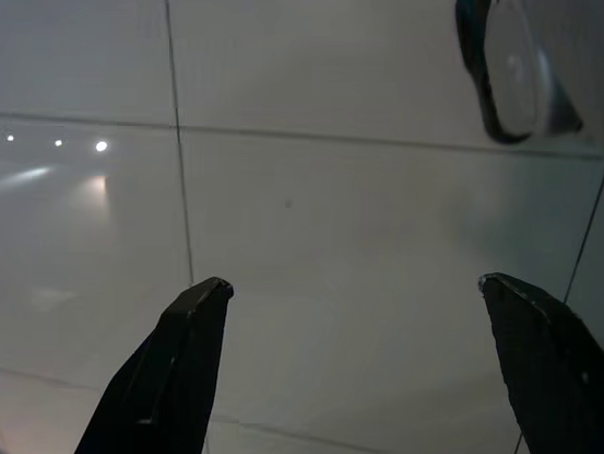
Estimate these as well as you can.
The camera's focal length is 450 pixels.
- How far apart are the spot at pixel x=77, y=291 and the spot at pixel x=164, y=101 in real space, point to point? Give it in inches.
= 17.0
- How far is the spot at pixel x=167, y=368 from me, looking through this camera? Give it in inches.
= 3.0
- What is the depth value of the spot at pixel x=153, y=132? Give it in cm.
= 68.9
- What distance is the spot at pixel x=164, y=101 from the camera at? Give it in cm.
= 66.3
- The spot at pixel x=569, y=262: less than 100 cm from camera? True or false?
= True
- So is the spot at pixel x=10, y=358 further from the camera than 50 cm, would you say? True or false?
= True
